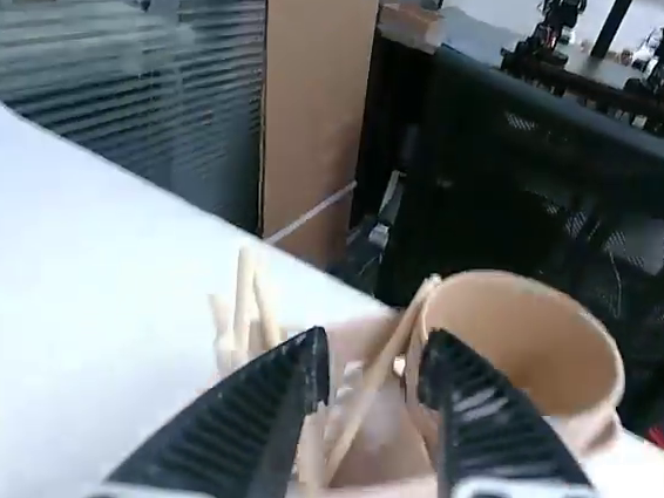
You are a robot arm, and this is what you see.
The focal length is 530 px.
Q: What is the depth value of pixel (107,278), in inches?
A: 16.4 inches.
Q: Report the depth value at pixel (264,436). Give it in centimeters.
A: 9.3 centimeters.
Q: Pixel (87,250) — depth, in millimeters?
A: 436 millimeters.
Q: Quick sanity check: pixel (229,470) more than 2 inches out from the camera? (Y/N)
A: Y.
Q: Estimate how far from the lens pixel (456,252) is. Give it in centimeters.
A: 68.6 centimeters.
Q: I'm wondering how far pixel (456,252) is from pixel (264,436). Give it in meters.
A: 0.619 meters.
